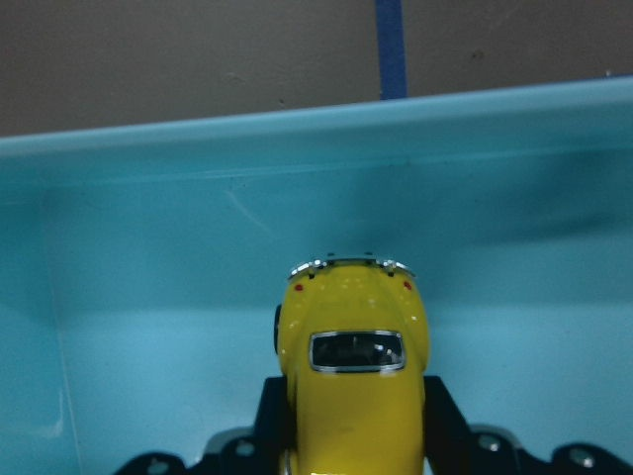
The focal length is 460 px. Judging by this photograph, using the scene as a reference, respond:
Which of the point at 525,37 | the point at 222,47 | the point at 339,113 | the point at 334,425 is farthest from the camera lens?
the point at 222,47

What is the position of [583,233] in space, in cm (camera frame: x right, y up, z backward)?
(10.0, 0.2, -17.3)

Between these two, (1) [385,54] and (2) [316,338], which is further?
(1) [385,54]

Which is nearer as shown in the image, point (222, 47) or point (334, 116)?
point (334, 116)

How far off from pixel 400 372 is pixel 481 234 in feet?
0.247

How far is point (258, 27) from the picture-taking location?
0.620 ft

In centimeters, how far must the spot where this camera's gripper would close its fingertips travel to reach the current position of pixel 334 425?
3.7

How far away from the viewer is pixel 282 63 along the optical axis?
0.620ft

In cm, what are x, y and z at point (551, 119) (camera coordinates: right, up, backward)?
(5.1, 2.6, -10.0)

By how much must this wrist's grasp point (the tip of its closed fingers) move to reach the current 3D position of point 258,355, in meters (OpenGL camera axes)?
(-0.039, 0.005, -0.045)

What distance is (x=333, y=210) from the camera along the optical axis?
187 millimetres

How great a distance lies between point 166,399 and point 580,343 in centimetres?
18.2

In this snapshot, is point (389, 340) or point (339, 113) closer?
point (339, 113)

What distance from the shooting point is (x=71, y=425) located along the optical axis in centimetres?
22.9

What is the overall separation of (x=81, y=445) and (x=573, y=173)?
257mm

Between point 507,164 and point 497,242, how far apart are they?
3.0 centimetres

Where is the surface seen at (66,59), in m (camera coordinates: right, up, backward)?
(-0.114, 0.080, -0.207)

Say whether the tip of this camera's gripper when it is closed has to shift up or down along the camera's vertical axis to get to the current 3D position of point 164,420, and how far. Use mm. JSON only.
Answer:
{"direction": "down", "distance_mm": 30}

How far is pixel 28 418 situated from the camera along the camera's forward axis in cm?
20.7

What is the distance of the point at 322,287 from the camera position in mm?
148

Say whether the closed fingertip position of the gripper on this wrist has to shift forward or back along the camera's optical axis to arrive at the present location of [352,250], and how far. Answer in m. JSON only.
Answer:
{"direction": "forward", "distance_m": 0.028}

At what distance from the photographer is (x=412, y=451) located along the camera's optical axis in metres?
0.126

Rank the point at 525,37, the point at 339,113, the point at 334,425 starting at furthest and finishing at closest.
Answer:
the point at 525,37, the point at 334,425, the point at 339,113

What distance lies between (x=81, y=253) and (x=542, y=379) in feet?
0.680

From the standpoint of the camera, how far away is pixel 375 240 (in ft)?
0.610

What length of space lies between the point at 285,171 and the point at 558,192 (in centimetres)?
10.5

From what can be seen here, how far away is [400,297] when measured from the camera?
5.81 inches
